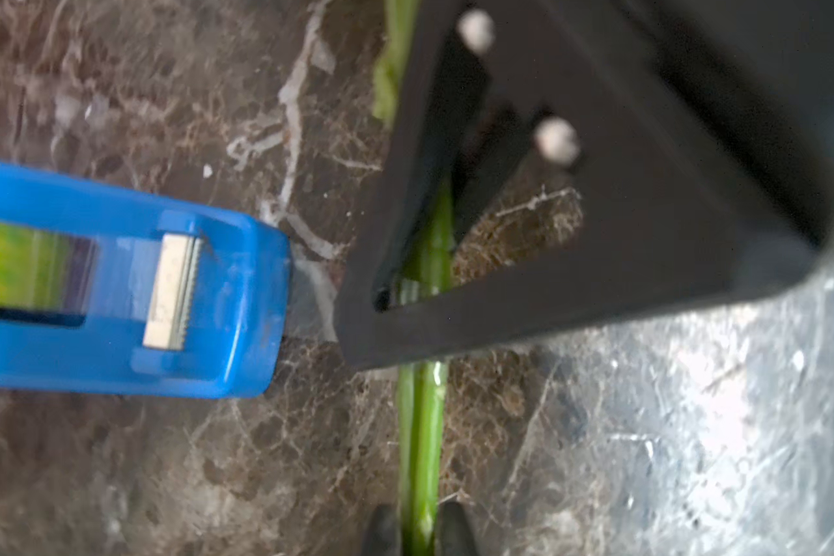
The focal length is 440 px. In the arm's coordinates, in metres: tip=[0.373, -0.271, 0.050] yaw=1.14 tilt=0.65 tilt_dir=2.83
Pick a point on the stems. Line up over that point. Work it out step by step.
Stems: pixel (420, 428)
Spot straight below the gripper: (419, 523)
Offset right in the image ≈ 0.002 m
Offset up in the image ≈ 0.020 m
Image right, in the arm's axes = (cos(yaw), sin(yaw)) = (cos(1.14), sin(1.14)) = (0.418, 0.909)
Image up, in the arm's axes = (-sin(yaw), cos(yaw)) = (-0.909, 0.418)
Move = offset right * image right + offset up * image up = 0.002 * (0.418, 0.909) + 0.020 * (-0.909, 0.418) = (-0.017, 0.010) m
New position = tip + move = (0.373, -0.271) + (-0.017, 0.010) = (0.356, -0.261) m
Distance to move = sqrt((-0.017)^2 + 0.010^2) = 0.01972 m
Lined up to begin with (within 0.02 m)? 0.01972 < 0.02, so yes
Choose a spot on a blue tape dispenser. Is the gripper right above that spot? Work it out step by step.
Blue tape dispenser: pixel (71, 270)
Spot straight below the gripper: (419, 523)
Offset right in the image ≈ -0.090 m
Offset up in the image ≈ 0.054 m
Image right, in the arm's axes = (cos(yaw), sin(yaw)) = (cos(1.14), sin(1.14)) = (0.418, 0.909)
Image up, in the arm's axes = (-sin(yaw), cos(yaw)) = (-0.909, 0.418)
Move = offset right * image right + offset up * image up = -0.090 * (0.418, 0.909) + 0.054 * (-0.909, 0.418) = (-0.087, -0.059) m
New position = tip + move = (0.373, -0.271) + (-0.087, -0.059) = (0.286, -0.330) m
Distance to move = sqrt((-0.087)^2 + (-0.059)^2) = 0.105 m
Lined up (within 0.02 m)? 0.105 >= 0.02, so no
